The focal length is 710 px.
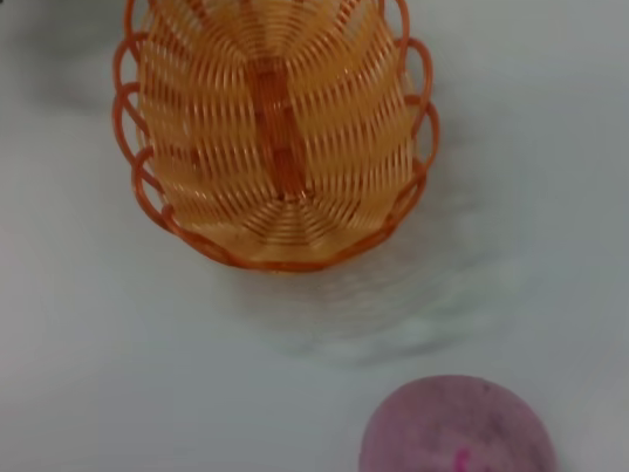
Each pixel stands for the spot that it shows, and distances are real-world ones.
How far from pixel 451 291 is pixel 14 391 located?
0.569 ft

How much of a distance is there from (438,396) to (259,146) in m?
0.14

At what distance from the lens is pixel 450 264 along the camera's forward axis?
0.29 m

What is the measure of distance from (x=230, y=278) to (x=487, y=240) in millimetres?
108

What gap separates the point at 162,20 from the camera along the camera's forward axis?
1.026 feet

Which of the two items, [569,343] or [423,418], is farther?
[569,343]

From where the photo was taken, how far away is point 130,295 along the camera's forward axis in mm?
289

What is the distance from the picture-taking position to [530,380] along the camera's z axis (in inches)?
10.58

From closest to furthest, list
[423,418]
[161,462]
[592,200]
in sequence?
[423,418] → [161,462] → [592,200]

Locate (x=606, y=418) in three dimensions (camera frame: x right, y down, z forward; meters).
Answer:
(0.108, 0.068, 0.262)

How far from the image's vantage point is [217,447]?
261mm

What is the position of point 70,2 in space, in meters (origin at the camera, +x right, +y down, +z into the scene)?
(-0.120, -0.115, 0.359)

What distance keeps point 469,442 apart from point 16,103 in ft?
0.82

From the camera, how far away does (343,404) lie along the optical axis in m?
0.27

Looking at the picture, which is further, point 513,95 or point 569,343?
point 513,95

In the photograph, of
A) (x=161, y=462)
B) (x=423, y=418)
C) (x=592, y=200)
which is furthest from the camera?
(x=592, y=200)

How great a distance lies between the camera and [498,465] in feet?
0.69

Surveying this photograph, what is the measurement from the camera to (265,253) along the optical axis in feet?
0.90

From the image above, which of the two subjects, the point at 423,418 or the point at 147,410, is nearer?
the point at 423,418

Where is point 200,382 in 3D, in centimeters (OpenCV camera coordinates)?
(-4.3, 5.6, 27.2)

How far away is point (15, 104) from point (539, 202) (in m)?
0.24

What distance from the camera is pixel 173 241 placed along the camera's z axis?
299mm

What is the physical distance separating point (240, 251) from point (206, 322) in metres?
0.04
